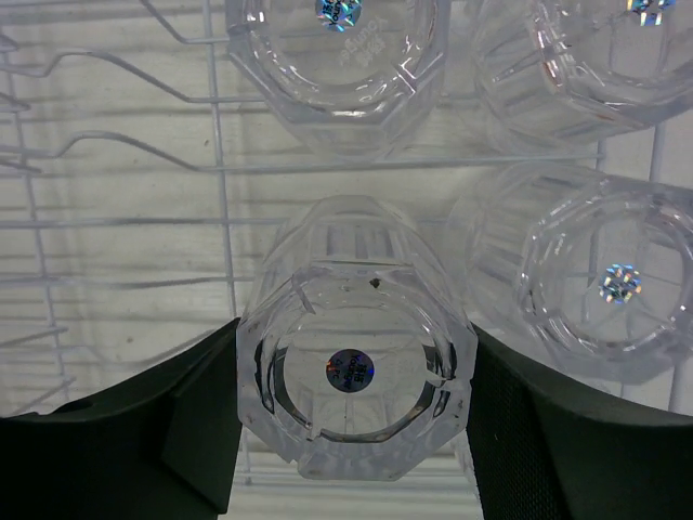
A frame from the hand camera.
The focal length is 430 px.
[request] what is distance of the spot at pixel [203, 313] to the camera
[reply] ~25.8 cm
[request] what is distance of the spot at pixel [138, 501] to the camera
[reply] ~7.1 cm
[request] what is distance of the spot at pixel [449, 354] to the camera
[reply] ~12.7 cm
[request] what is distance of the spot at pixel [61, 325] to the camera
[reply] ~26.7 cm
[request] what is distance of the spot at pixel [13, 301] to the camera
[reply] ~26.5 cm
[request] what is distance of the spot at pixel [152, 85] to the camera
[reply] ~22.9 cm
